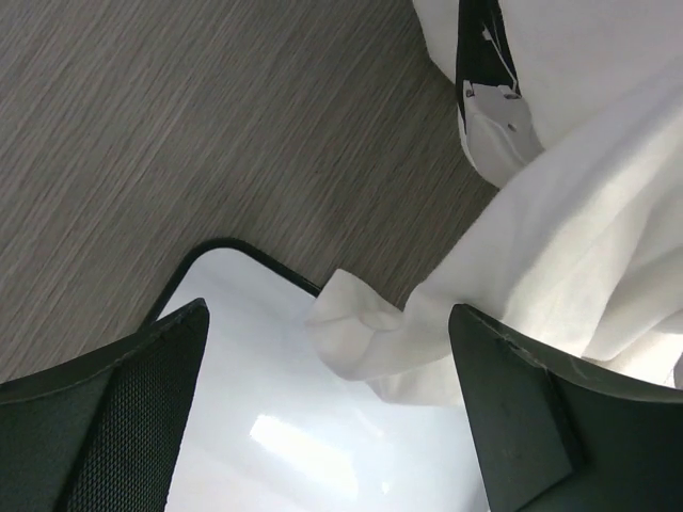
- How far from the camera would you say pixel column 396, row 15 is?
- 9.4 inches
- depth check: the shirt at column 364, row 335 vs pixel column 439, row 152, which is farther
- pixel column 439, row 152
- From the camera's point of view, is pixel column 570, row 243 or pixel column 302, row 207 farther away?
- pixel column 302, row 207
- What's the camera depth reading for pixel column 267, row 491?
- 9.1 inches
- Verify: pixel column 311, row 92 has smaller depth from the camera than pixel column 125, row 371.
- no
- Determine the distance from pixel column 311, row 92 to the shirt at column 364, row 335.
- 5.4 inches
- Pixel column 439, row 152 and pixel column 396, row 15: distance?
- 3.2 inches
